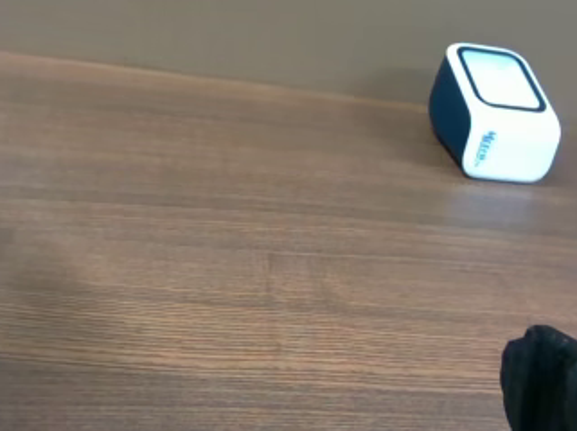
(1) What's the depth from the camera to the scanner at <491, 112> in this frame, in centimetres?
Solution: About 51.4cm.
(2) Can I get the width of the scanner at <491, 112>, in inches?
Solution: About 4.6in.
